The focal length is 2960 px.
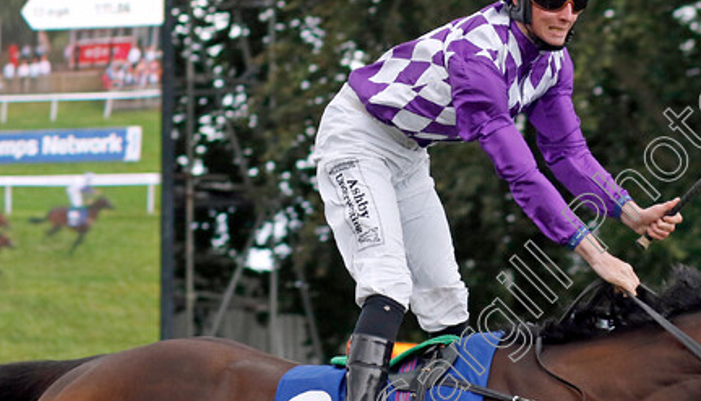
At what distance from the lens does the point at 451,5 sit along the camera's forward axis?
2571cm

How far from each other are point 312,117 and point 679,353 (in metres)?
18.2

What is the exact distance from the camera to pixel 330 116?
7.94 m

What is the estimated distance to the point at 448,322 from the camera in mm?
7969

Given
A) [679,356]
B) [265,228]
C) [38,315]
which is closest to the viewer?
[679,356]

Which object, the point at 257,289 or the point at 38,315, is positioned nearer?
the point at 38,315

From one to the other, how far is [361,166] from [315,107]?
57.0 feet

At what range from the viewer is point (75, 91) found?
75.5 ft

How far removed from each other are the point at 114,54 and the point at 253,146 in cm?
650

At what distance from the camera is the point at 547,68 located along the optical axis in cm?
778

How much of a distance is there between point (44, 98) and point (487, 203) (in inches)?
172

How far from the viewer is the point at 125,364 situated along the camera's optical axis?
785 cm

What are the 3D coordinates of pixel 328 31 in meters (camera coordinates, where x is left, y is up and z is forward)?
(0.19, 1.46, 25.61)

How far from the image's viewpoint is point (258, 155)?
2859 cm

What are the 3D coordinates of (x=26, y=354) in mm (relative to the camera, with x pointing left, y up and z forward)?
(2518, -1199, 23077)

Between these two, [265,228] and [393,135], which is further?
[265,228]

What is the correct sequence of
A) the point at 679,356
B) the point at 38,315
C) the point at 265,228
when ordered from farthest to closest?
the point at 265,228
the point at 38,315
the point at 679,356

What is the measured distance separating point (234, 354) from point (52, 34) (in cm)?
1557

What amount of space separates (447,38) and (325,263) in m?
18.7

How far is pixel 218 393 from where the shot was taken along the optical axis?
7.70 metres

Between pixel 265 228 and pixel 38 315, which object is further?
pixel 265 228

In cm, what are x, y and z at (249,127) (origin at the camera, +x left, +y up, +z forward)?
(96, 69, 2811)

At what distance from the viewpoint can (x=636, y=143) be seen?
2594cm
